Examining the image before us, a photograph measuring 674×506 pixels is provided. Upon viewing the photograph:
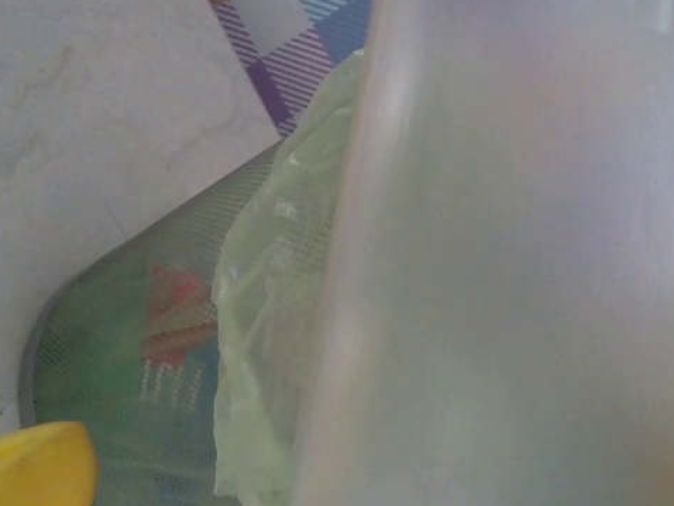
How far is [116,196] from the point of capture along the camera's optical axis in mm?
462

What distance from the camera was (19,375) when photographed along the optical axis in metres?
0.355

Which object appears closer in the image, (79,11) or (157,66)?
(79,11)

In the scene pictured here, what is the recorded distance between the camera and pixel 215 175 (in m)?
0.574

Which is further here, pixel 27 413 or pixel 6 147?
pixel 6 147

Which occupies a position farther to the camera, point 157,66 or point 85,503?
point 157,66

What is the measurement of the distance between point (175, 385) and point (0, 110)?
0.258 m

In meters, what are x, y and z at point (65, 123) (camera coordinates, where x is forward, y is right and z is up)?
(0.446, -0.214, 0.103)

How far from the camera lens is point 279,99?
2.518ft

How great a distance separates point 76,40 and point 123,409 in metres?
0.340

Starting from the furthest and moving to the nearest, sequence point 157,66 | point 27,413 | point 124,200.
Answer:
point 157,66
point 124,200
point 27,413

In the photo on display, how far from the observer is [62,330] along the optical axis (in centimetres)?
34.6

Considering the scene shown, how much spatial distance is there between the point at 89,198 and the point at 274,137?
29.3 cm

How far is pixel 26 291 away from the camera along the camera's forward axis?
0.377m

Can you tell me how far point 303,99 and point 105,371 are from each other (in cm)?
52.4

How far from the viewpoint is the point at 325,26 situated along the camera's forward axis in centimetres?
70.6

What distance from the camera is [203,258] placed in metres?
0.287

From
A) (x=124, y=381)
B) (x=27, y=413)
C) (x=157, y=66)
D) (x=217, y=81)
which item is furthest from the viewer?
(x=217, y=81)

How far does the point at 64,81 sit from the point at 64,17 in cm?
6.7

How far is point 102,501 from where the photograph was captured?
13.37 inches

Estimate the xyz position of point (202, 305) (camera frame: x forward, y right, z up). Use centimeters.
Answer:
(28.6, -6.8, -2.7)

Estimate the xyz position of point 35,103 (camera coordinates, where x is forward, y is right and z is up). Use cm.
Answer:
(43.0, -22.9, 11.4)

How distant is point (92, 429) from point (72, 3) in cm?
37.7
